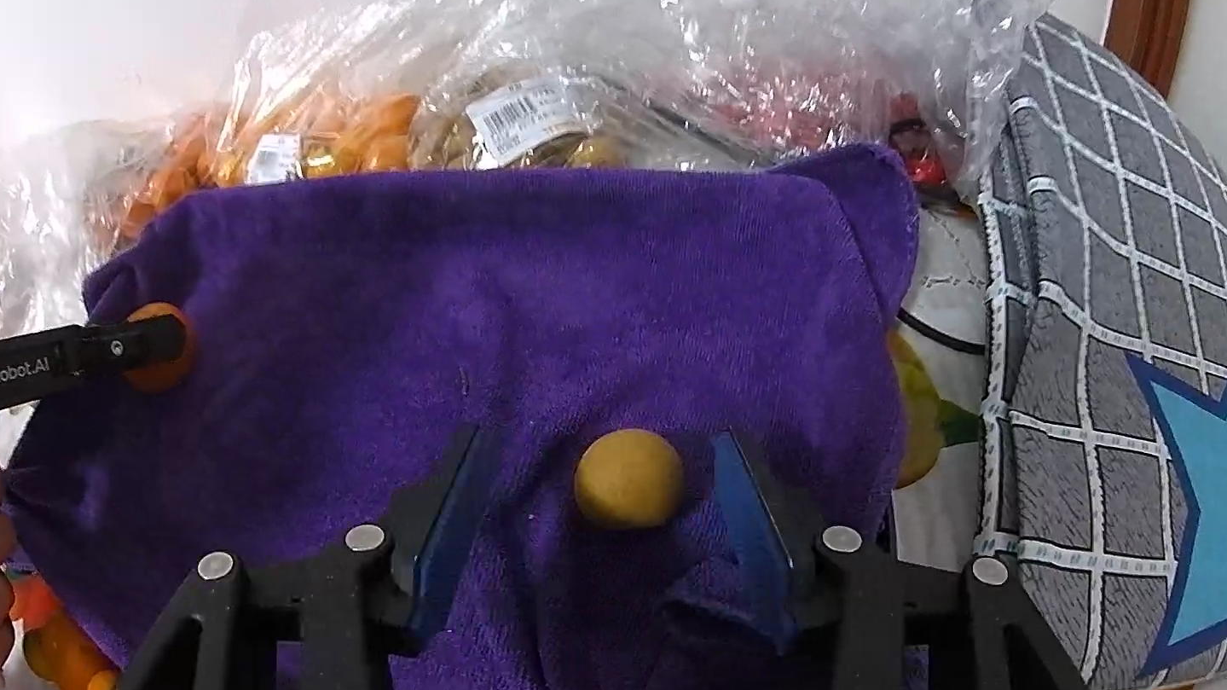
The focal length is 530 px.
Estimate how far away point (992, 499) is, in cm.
10.7
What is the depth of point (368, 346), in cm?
18.3
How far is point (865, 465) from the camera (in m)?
0.108
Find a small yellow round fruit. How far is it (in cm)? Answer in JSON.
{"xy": [629, 478], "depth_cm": 12.0}
